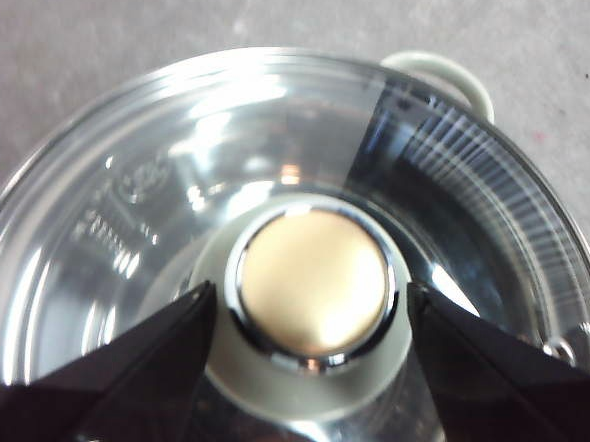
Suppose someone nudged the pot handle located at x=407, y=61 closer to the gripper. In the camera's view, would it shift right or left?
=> Left
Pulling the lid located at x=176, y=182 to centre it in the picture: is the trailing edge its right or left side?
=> Left
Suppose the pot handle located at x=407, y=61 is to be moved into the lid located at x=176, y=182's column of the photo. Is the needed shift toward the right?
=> No
